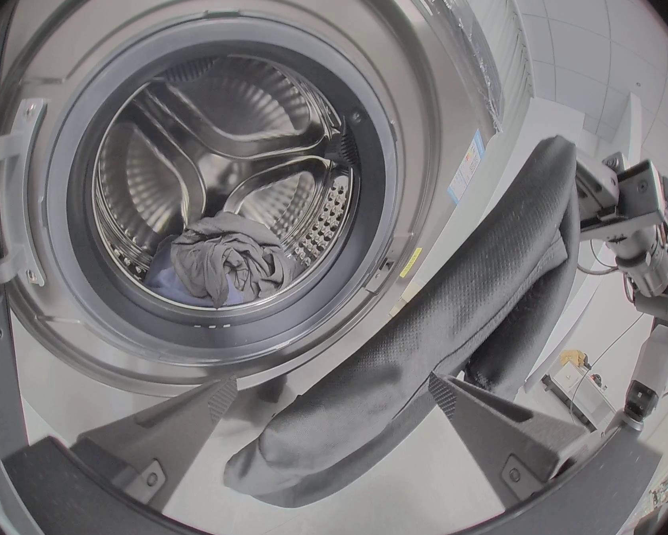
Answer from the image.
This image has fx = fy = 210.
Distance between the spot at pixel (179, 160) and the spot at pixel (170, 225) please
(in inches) 5.0 in.
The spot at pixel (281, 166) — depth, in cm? 41.8 cm.
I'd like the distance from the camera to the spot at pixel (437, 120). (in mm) 191 mm.
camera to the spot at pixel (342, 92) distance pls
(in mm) 139 mm.
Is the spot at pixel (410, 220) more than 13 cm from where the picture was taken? Yes.
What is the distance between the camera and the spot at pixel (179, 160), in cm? 28.9 cm.
